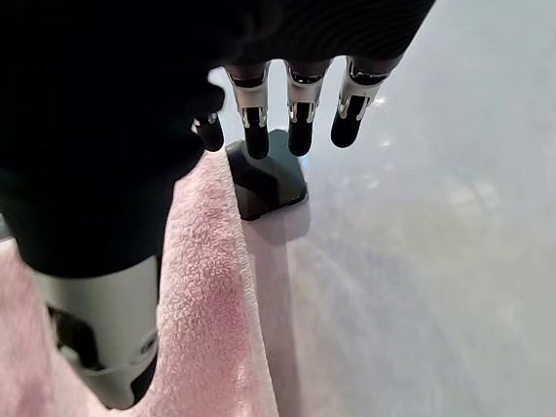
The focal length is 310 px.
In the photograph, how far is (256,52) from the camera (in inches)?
3.42

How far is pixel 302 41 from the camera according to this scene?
0.273ft

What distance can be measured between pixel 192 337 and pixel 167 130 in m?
0.16

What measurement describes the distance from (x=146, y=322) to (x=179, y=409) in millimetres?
126

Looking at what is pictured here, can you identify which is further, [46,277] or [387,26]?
[387,26]

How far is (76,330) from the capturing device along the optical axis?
6.5 cm

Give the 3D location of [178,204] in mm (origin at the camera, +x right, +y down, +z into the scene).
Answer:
(-67, -3, 207)

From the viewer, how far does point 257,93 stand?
0.15m

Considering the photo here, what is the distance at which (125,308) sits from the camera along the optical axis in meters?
0.07

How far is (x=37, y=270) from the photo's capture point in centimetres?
5.8

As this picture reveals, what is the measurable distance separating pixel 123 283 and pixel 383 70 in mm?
99

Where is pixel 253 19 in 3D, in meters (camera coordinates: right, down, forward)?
(-0.005, -0.037, 0.062)

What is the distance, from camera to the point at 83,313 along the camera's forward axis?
0.06 metres

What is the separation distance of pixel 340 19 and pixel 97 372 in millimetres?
103

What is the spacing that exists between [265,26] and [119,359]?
8.3 centimetres

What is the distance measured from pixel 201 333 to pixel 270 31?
16.5cm

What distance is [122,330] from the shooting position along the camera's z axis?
2.72 inches

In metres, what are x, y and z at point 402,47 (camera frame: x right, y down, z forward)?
(0.036, -0.046, 0.090)

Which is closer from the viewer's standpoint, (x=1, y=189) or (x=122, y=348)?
(x=1, y=189)

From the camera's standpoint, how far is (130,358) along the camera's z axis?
0.07 metres
